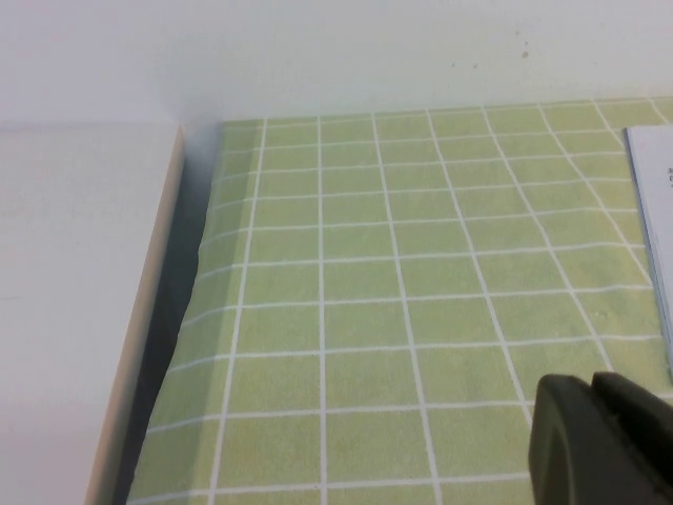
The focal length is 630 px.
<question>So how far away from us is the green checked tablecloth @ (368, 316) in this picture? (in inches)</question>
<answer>14.9 in</answer>
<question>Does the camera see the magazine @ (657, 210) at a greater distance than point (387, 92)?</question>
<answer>Nope</answer>
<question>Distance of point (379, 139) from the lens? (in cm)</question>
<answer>56.3 cm</answer>
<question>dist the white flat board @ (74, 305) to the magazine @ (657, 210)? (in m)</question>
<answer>0.399 m</answer>
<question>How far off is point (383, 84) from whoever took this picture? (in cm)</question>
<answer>58.9 cm</answer>
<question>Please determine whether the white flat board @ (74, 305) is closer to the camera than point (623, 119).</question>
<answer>Yep</answer>
